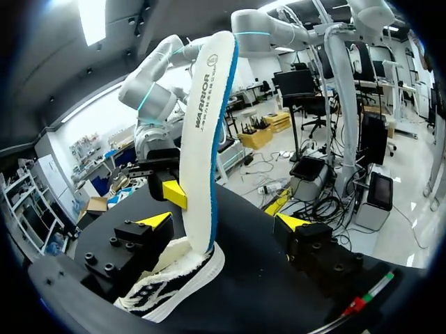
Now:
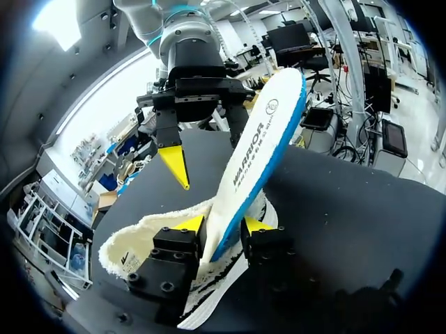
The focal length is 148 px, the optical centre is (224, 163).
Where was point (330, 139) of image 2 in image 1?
[316, 189]
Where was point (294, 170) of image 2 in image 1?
[250, 229]
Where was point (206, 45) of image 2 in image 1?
hidden
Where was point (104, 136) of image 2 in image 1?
[105, 139]
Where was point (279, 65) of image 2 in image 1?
[283, 105]
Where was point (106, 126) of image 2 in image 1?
[110, 131]
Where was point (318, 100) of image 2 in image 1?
[313, 149]
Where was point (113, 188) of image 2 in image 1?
[103, 193]
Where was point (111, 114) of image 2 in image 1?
[116, 120]
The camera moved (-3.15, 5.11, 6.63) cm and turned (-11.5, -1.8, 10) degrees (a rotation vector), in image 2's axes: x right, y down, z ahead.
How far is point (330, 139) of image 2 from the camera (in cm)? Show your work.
Match in image 1: (316, 189)
Lens distortion: too large to triangulate
Depth by eye ≈ 75.8 cm
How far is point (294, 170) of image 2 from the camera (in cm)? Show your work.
Match in image 1: (250, 229)
Lens distortion: too large to triangulate
Depth by eye ≈ 20.1 cm
